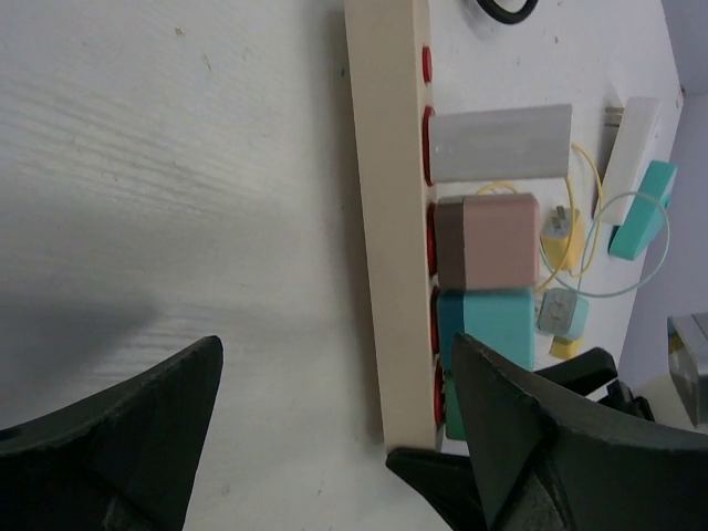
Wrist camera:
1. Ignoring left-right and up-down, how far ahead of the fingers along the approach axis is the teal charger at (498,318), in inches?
1.3 in
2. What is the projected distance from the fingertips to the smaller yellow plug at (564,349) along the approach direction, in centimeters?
15.6 cm
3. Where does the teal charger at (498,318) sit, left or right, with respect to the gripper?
right
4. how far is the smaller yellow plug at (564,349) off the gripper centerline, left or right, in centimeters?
right by 22.3 cm
